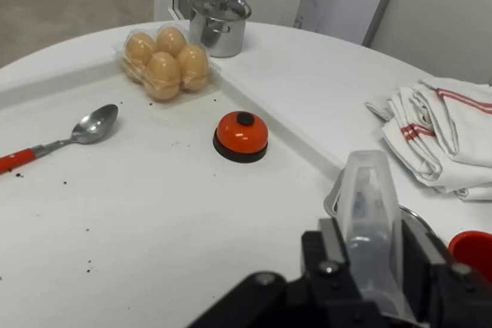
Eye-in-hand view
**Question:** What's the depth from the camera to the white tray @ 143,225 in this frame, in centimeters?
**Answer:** 45.2

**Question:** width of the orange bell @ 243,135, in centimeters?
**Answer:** 6.5

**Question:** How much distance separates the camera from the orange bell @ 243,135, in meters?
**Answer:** 0.523

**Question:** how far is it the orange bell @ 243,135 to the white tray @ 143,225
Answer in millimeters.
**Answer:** 159

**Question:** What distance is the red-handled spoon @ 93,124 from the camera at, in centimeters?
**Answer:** 50.2

